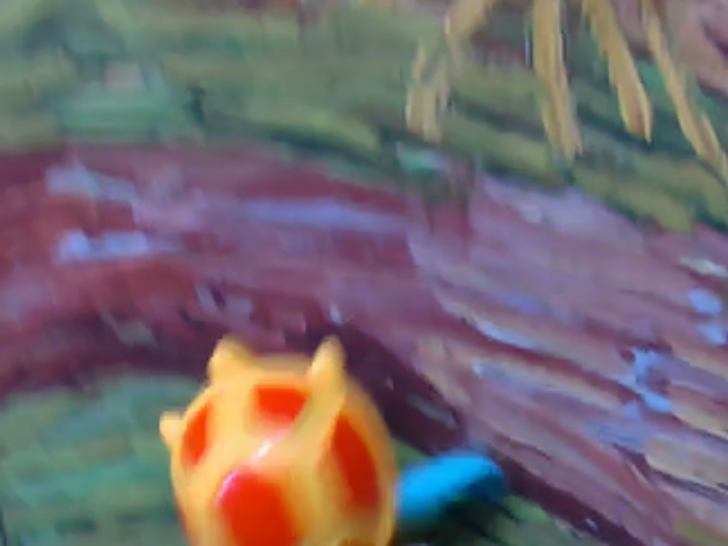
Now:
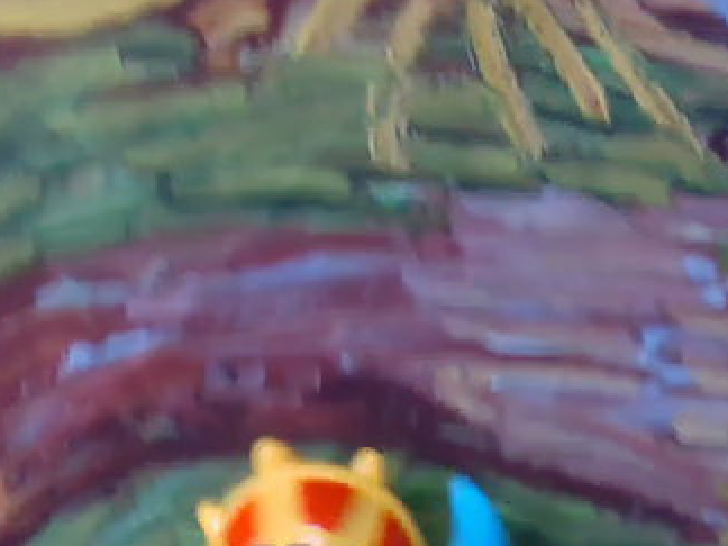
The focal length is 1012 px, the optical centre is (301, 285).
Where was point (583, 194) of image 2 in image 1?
[605, 203]
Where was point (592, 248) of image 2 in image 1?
[603, 257]
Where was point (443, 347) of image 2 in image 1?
[434, 320]
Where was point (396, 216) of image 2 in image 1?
[416, 182]
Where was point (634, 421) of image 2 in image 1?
[606, 436]
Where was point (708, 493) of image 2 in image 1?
[661, 527]
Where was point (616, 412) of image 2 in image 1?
[589, 425]
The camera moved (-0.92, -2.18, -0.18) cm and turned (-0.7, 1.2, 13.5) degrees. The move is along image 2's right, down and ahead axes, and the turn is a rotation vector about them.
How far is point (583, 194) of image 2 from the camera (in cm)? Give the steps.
Same point in image 1: (605, 203)
Lens distortion: small
Without the rotation = (605, 203) rotated by (0.7, -1.2, -13.5) degrees = (554, 125)
Shift in y = 125 - 194 = -69 px
Pixels from centre = 125 - 285 = -160 px
Depth = (focal length * move down - pixels from centre * move ahead) / shift = (1012 * (-2.18) - (-160) * (-0.18)) / (-69) = (-2206.16 - 28.8) / (-69) = -2234.96 / (-69) = 32.4 cm
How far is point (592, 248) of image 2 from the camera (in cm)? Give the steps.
Same point in image 1: (603, 257)
Lens distortion: small
Without the rotation = (603, 257) rotated by (0.7, -1.2, -13.5) degrees = (564, 178)
Shift in y = 178 - 248 = -70 px
Pixels from centre = 178 - 285 = -107 px
Depth = (focal length * move down - pixels from centre * move ahead) / shift = (1012 * (-2.18) - (-107) * (-0.18)) / (-70) = (-2206.16 - 19.26) / (-70) = -2225.42 / (-70) = 31.8 cm
